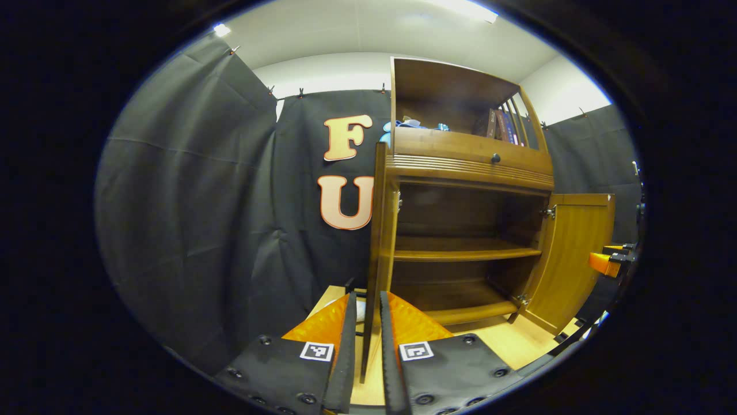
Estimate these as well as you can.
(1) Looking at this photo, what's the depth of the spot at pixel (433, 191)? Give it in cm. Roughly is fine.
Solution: 78 centimetres
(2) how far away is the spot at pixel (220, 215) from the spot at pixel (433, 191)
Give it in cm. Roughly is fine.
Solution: 94 centimetres
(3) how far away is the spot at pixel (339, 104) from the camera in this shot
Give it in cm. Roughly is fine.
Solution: 101 centimetres
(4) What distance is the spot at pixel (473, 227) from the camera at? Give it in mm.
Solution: 773 millimetres
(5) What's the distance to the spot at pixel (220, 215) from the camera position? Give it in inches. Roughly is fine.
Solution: 23 inches
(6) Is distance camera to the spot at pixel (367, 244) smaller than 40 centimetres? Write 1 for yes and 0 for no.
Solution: 0
